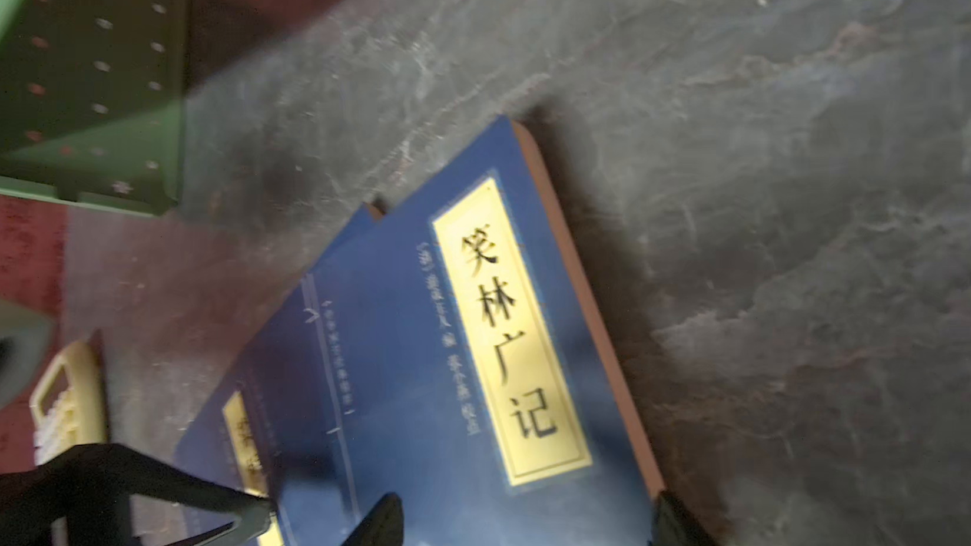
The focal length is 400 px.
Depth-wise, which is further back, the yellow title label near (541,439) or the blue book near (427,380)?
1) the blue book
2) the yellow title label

1

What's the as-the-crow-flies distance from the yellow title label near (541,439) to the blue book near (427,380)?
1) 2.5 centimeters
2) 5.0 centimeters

2

